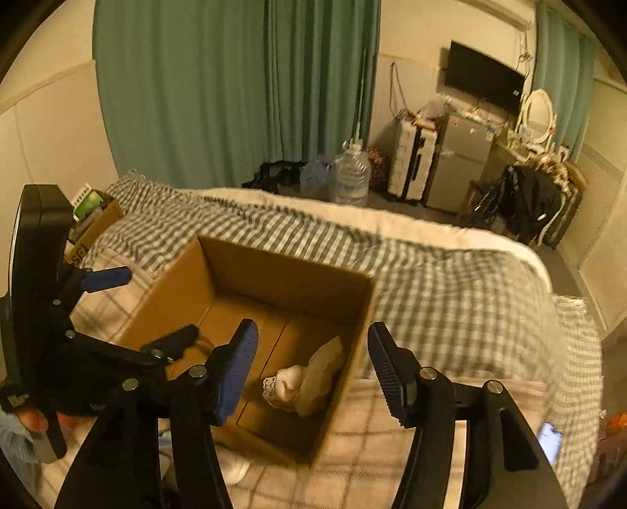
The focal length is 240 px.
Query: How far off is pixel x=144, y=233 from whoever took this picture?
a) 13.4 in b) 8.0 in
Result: a) 13.4 in
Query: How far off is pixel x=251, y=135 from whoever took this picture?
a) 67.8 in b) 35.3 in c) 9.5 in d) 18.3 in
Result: a) 67.8 in
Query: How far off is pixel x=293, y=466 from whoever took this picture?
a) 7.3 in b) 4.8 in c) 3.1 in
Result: b) 4.8 in
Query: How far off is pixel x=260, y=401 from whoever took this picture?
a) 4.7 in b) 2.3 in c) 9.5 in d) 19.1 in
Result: c) 9.5 in
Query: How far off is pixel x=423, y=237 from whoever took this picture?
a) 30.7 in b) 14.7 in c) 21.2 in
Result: c) 21.2 in
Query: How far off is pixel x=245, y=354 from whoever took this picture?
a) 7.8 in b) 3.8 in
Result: b) 3.8 in
